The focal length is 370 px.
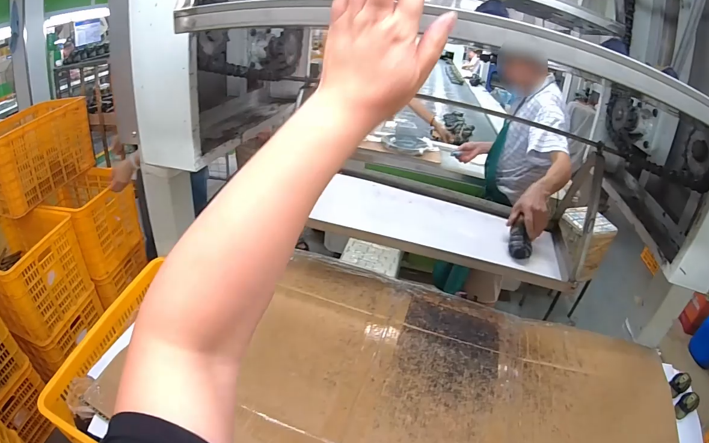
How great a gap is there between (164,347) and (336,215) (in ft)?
2.53

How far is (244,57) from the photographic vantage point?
2.792 ft

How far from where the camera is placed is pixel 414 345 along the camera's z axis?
762mm

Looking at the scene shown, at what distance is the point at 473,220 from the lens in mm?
991

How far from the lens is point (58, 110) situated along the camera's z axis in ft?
4.60

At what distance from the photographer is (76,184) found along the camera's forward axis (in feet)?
5.83

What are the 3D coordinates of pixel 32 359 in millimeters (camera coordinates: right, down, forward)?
(-1512, 620, 1159)

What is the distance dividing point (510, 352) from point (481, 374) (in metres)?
0.11

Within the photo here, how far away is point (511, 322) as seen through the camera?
86.8 centimetres

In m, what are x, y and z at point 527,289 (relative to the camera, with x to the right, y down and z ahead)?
(1.198, 0.449, 2.325)

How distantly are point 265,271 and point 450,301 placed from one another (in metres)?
0.76

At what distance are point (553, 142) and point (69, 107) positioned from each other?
2.16 meters

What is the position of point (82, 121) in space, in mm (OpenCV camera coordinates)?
(-1425, -572, 1528)

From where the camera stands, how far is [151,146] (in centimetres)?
55.7

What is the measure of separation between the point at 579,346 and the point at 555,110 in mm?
801

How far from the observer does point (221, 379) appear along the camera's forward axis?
217 mm

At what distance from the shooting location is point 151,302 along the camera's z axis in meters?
0.20

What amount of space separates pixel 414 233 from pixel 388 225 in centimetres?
6.9
